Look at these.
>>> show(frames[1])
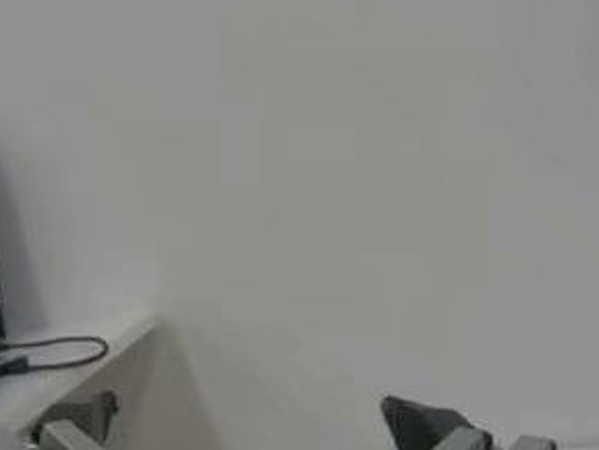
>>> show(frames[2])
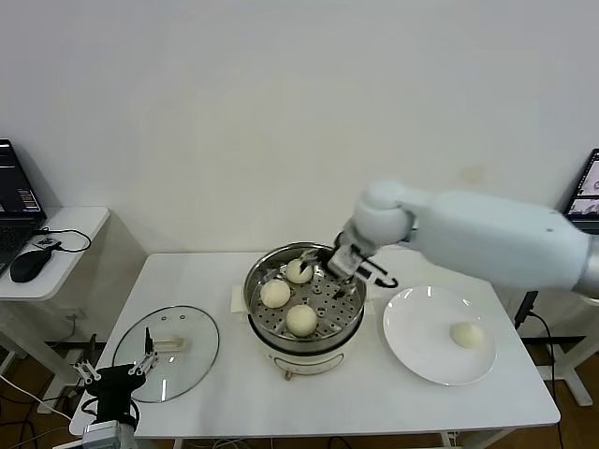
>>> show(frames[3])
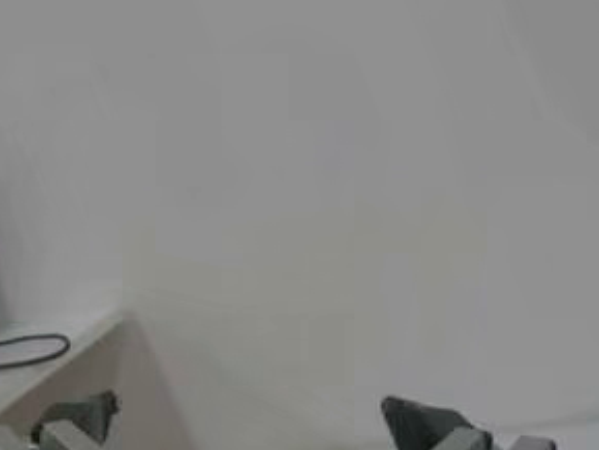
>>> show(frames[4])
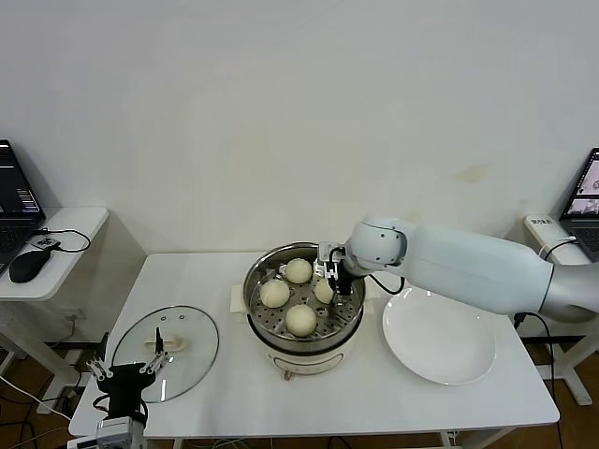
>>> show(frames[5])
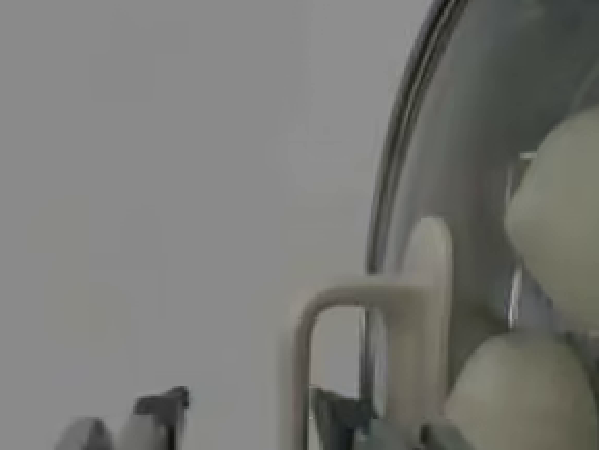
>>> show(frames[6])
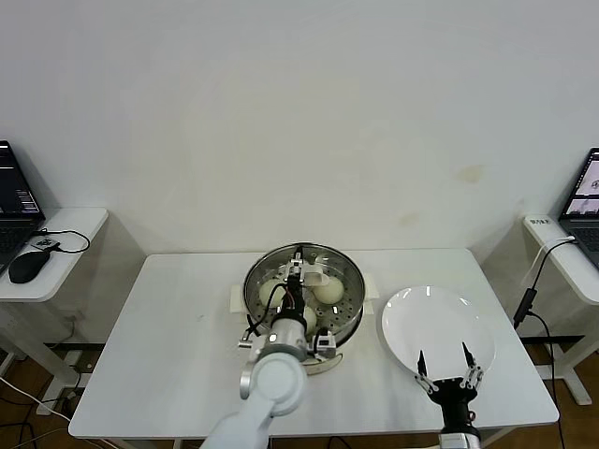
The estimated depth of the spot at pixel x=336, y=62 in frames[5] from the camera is 0.524 meters.
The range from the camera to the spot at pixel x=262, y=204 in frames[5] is 0.523 meters.
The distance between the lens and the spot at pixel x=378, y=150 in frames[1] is 0.689 meters.
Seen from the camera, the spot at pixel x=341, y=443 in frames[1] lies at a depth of 0.730 meters.
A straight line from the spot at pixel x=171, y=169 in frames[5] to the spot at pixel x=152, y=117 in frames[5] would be 0.041 meters long.
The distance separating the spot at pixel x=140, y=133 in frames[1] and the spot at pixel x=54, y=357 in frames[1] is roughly 0.261 meters.
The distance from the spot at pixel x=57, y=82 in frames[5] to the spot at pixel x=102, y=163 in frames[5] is 0.069 meters.
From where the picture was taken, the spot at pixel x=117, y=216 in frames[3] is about 0.735 meters away.
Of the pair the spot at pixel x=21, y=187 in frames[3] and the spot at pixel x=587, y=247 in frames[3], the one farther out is the spot at pixel x=21, y=187 in frames[3].
